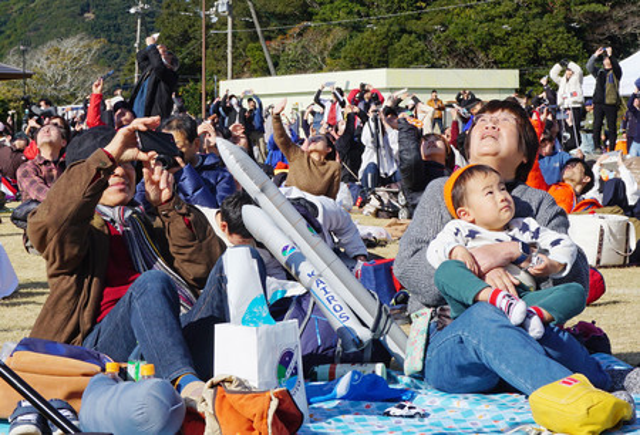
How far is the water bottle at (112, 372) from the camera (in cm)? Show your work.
Opposite edges: (114, 361), (114, 380)
Actual size ≈ 6.5 cm
Size in the image = 380 - 361 = 19 px
Focal length ≈ 930 px
Depth = focal length × actual size / size in the image = 930 × 6.5 / 19 = 318.2 cm
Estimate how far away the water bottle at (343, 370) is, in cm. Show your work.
Opposite edges: (313, 373), (387, 371)
Actual size ≈ 32.2 cm
Size in the image = √((387 - 313)² + (373 - 371)²) = 74 px
Depth = focal length × actual size / size in the image = 930 × 32.2 / 74 = 404.7 cm
